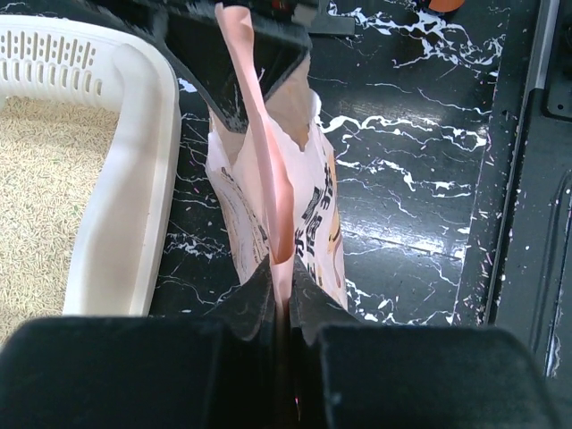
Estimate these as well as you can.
Prompt: Depth to the spot at pixel [49, 92], please.
(A) 337 mm
(B) 551 mm
Response: (A)

Prompt: Depth to the spot at pixel [488, 84], please.
(A) 407 mm
(B) 187 mm
(C) 600 mm
(D) 276 mm
Response: (A)

Prompt: Depth to the spot at pixel [317, 62], please.
(A) 418 mm
(B) 601 mm
(C) 291 mm
Response: (A)

